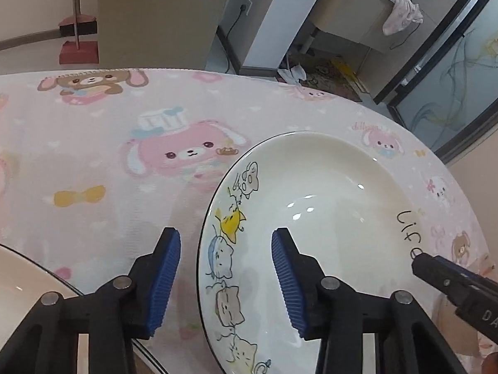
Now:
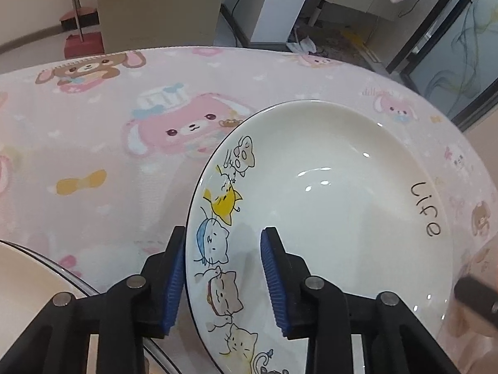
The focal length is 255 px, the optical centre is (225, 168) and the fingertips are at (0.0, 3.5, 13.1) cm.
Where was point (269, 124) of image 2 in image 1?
[273, 152]
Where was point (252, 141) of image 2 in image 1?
[257, 166]
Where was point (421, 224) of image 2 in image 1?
[405, 249]
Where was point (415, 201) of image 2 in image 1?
[400, 228]
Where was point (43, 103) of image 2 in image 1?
[44, 110]
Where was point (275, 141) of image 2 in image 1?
[277, 168]
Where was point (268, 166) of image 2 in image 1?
[270, 190]
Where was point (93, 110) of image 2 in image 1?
[94, 125]
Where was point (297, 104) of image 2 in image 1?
[298, 135]
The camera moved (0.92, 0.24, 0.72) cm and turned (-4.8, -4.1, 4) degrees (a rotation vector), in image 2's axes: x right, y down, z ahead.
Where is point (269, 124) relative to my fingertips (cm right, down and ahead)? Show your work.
Match in image 1: (273, 152)
Lens distortion: too large to triangulate
Depth ≈ 15.1 cm
Right of the camera = (x - centre x) * depth / focal length = (269 - 225) * 15.1 / 255 = 2.6 cm
Down from the camera = (y - centre y) * depth / focal length = (124 - 168) * 15.1 / 255 = -2.6 cm
From the fingertips = (right, down, depth) - fingertips = (2.6, -2.6, 15.1) - (0.0, 3.5, 13.1) = (2.6, -6.1, 2.0) cm
Would the fingertips close on that exact spot? no
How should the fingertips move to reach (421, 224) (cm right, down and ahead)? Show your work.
Match in image 1: (405, 249)
Lens distortion: too large to triangulate
Depth ≈ 15.4 cm
Right of the camera ≈ 15.5 cm
Down from the camera ≈ 4.4 cm
From the fingertips = (right, down, depth) - fingertips = (15.5, 4.4, 15.4) - (0.0, 3.5, 13.1) = (15.5, 0.9, 2.3) cm
Would the fingertips close on that exact spot? no
